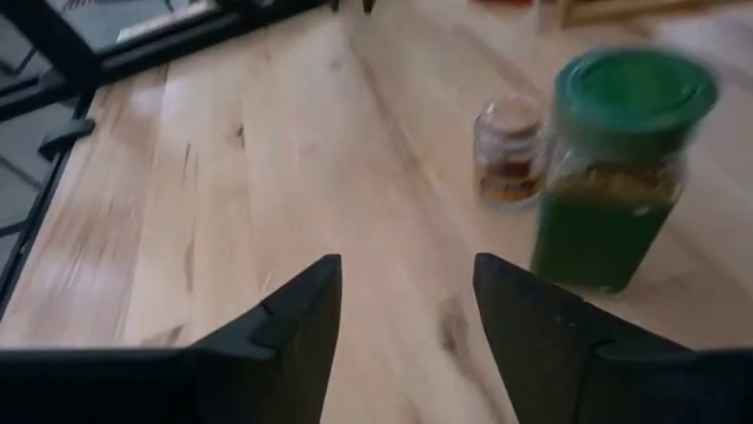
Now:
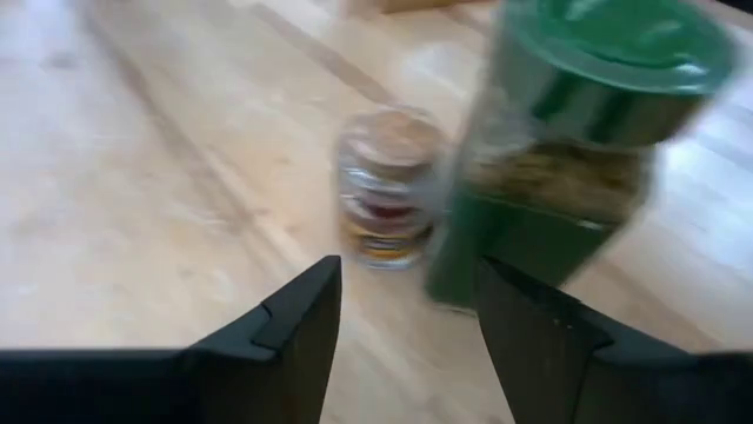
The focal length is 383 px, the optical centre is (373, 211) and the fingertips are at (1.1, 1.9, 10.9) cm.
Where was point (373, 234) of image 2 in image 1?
[495, 180]
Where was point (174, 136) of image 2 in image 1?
[385, 110]
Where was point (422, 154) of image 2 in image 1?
[528, 126]
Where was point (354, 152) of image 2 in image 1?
[486, 122]
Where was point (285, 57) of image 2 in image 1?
[470, 64]
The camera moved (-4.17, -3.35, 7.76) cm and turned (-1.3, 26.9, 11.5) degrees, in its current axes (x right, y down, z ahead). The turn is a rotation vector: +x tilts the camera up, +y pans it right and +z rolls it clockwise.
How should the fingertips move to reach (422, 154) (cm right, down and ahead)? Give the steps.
Same point in image 1: (528, 126)
Lens distortion: small
With the camera's turn undone = (528, 126) rotated by (1.3, -26.9, -11.5) degrees = (322, 112)
Parallax in x = 322 - 422 = -100 px
Pixels from centre = 322 - 373 = -51 px
Depth = (focal length · move right - pixels from centre · move ahead) / parallax = (383 · (-4.17) - (-51) · 7.76) / (-100) = (-1597.11 - (-395.76)) / (-100) = -1201.35 / (-100) = 12.0 cm
Right of the camera = (x - centre x) · depth / focal length = (422 - 373) · 12.0 / 383 = 1.5 cm
Down from the camera = (y - centre y) · depth / focal length = (154 - 211) · 12.0 / 383 = -1.8 cm
From the fingertips = (right, down, depth) - fingertips = (1.5, -1.8, 12.0) - (1.1, 1.9, 10.9) = (0.4, -3.7, 1.1) cm
Between the fingers? no
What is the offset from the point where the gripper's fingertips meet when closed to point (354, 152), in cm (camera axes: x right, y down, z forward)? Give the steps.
Same point in image 1: (486, 122)
Lens distortion: small
With the camera's turn undone = (486, 122) rotated by (1.3, -26.9, -11.5) degrees = (283, 112)
Parallax in x = 283 - 354 = -71 px
Pixels from centre = 283 - 373 = -90 px
Depth = (focal length · move right - pixels from centre · move ahead) / parallax = (383 · (-4.17) - (-90) · 7.76) / (-71) = (-1597.11 - (-698.4)) / (-71) = -898.71 / (-71) = 12.7 cm
Right of the camera = (x - centre x) · depth / focal length = (354 - 373) · 12.7 / 383 = -0.6 cm
Down from the camera = (y - centre y) · depth / focal length = (152 - 211) · 12.7 / 383 = -2.0 cm
From the fingertips = (right, down, depth) - fingertips = (-0.6, -2.0, 12.7) - (1.1, 1.9, 10.9) = (-1.7, -3.9, 1.8) cm
Between the fingers? no
